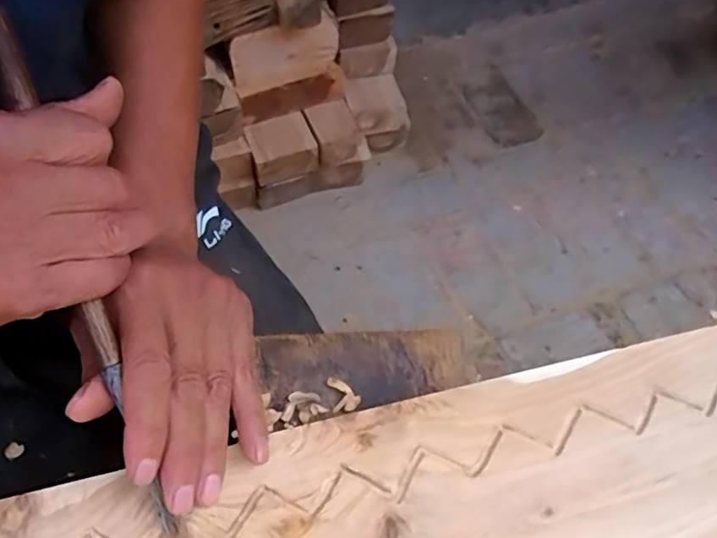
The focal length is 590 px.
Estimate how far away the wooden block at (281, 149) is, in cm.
104.9
